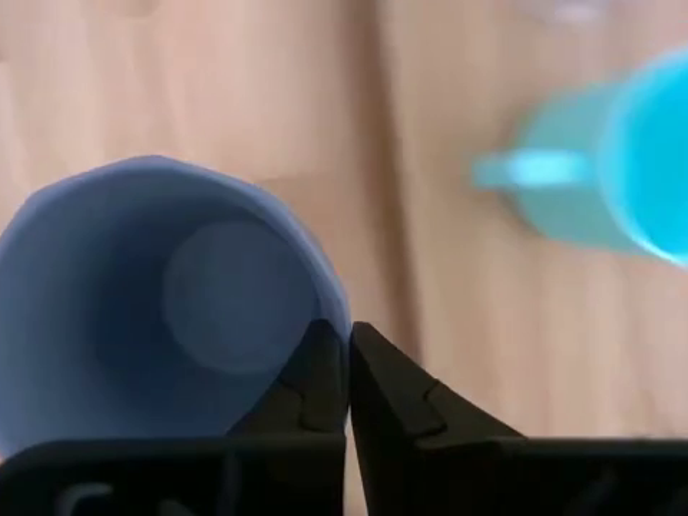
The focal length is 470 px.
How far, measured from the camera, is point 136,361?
0.464 feet

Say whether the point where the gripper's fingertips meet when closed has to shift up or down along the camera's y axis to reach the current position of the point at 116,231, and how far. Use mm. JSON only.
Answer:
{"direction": "up", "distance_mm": 27}

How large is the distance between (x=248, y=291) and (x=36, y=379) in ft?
0.237

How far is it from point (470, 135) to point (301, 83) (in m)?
0.110

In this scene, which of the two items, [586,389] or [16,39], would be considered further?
[586,389]

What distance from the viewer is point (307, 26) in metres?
0.290

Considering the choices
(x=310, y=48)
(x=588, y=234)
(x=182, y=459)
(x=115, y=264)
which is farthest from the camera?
(x=310, y=48)

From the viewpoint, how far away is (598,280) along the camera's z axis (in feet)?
1.070

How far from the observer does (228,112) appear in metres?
0.288

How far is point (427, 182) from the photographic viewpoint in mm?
294

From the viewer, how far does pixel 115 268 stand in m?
0.134

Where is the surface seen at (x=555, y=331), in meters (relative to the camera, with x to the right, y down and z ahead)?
(0.139, 0.049, 0.318)

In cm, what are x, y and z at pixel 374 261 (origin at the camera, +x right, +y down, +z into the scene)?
(2.0, 0.3, 32.1)

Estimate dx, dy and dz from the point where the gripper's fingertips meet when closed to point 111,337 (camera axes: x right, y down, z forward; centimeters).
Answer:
(-7.3, 0.5, 2.6)

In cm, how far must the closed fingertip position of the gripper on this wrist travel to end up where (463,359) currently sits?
22.0

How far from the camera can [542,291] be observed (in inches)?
12.24

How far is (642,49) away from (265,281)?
282 mm

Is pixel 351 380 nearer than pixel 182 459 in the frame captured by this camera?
No

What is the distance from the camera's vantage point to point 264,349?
16.5 centimetres

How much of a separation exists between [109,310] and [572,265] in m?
0.286

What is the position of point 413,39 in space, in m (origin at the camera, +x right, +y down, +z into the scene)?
(0.039, -0.126, 0.271)

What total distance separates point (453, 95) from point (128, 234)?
220 millimetres

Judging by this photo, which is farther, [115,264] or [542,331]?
[542,331]

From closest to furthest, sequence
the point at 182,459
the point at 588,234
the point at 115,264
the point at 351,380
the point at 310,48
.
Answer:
the point at 182,459 → the point at 351,380 → the point at 115,264 → the point at 588,234 → the point at 310,48

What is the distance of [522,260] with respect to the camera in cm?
30.5

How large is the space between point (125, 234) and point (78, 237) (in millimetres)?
17

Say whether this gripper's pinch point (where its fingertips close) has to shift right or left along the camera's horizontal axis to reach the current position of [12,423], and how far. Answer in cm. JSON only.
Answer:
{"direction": "left", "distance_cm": 7.3}
